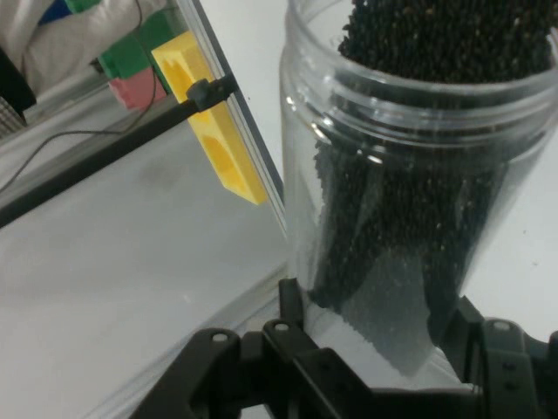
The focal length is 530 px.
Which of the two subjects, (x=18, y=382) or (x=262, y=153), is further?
(x=18, y=382)

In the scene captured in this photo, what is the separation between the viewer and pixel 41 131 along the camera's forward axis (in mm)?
2578

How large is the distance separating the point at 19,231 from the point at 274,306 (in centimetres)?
109.2

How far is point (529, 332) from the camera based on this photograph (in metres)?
0.46

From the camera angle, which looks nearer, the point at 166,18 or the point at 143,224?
the point at 143,224

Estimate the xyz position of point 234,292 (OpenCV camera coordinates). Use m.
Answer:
(-0.092, 0.175, 1.103)

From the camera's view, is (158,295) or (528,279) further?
(158,295)

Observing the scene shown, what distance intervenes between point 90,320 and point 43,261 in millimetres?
384

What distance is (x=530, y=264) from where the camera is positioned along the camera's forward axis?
1.327 feet

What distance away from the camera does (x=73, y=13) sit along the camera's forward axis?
213.7 centimetres

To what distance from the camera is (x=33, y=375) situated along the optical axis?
43.19 inches

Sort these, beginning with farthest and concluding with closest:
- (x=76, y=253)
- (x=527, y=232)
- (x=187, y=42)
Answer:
(x=76, y=253) → (x=187, y=42) → (x=527, y=232)

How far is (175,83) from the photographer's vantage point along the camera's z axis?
3.041 ft

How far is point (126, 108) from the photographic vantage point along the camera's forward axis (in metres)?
2.35

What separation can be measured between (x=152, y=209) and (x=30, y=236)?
417 millimetres

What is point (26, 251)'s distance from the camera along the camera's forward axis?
1.56 m

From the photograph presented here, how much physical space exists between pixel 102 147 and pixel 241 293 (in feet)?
1.67

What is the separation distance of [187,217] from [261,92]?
2.787 ft

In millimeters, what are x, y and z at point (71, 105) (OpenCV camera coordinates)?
(-1091, -546, 2790)

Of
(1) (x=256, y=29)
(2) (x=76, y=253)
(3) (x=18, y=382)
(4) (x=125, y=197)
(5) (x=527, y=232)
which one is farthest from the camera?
(4) (x=125, y=197)

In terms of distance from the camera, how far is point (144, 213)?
1.52m

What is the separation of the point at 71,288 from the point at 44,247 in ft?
0.92

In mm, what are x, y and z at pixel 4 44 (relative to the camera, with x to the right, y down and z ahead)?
(-896, -537, 1737)
